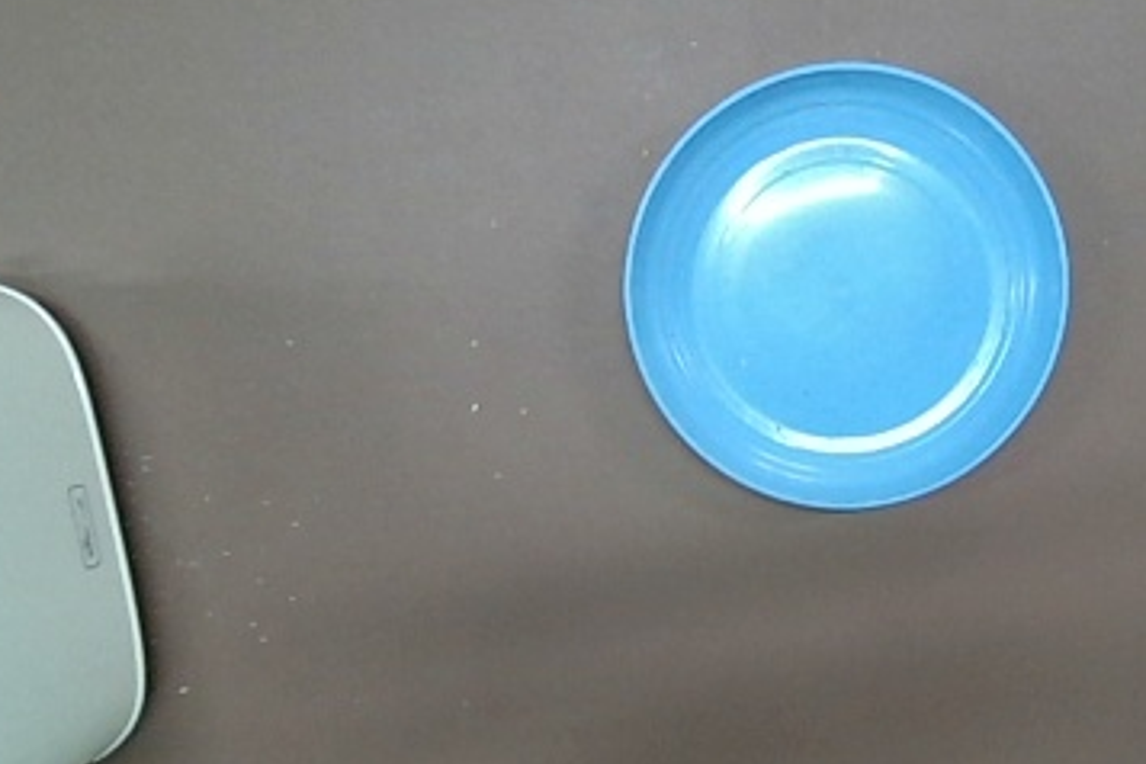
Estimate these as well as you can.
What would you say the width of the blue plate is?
197 millimeters or so.
